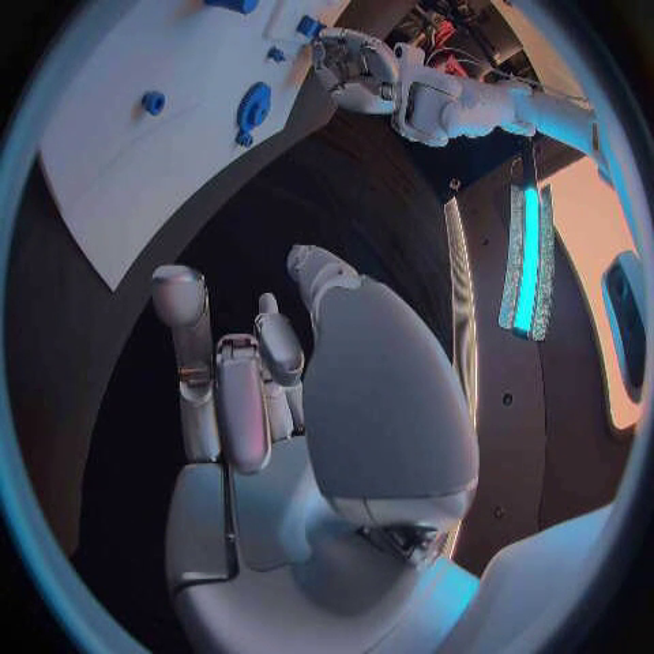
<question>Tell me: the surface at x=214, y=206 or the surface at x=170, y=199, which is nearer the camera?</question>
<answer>The surface at x=170, y=199.</answer>
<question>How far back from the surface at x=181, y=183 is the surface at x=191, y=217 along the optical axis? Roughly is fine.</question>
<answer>77 mm.</answer>
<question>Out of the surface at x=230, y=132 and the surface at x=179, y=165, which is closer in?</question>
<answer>The surface at x=179, y=165.</answer>
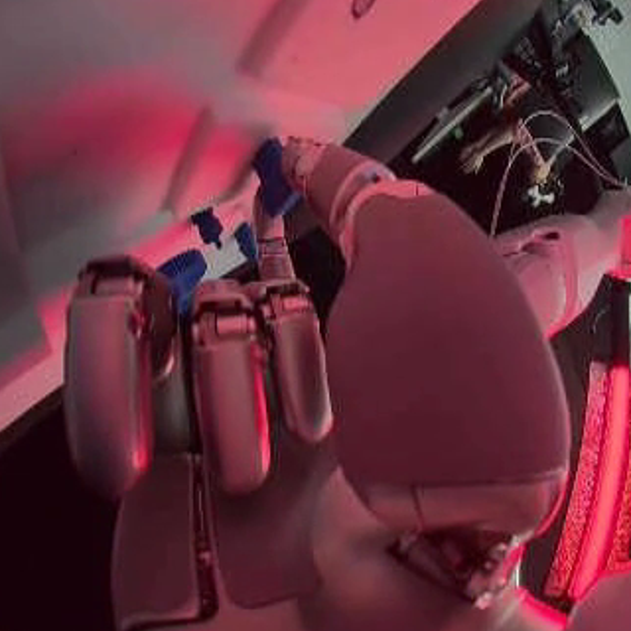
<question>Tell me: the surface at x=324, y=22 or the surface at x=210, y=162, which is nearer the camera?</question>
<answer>The surface at x=324, y=22.</answer>
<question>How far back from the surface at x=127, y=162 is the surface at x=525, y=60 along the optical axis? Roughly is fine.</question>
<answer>266 mm.</answer>
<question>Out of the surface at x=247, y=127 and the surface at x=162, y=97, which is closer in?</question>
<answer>The surface at x=162, y=97.</answer>
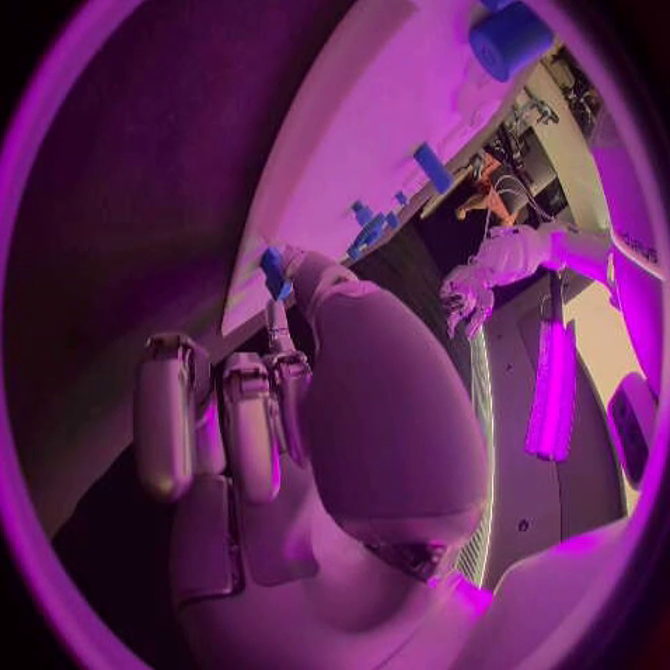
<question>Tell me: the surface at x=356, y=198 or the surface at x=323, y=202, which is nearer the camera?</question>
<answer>The surface at x=323, y=202.</answer>
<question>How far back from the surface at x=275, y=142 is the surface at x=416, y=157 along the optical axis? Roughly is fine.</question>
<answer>62 mm.</answer>
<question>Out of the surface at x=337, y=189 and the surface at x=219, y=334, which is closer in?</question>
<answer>The surface at x=337, y=189.</answer>
